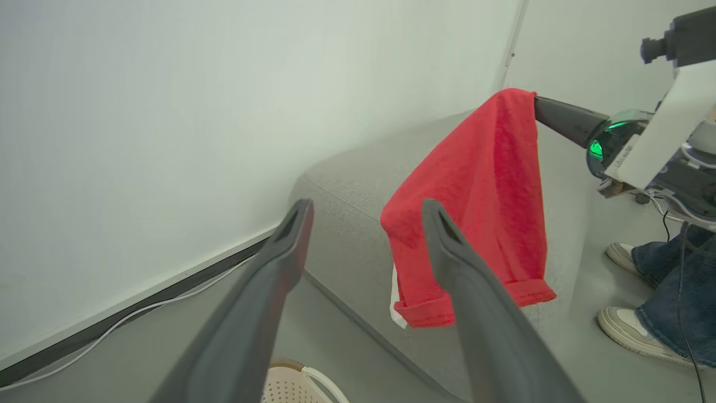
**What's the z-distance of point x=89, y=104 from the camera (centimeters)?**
37.8 cm

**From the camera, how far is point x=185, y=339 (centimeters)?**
53.4 cm

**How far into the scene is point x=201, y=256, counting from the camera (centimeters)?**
63.7 cm

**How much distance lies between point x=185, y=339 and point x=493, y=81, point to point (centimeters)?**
152.1 cm

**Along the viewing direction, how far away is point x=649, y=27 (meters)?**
0.892 m

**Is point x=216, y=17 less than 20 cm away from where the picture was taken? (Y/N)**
N

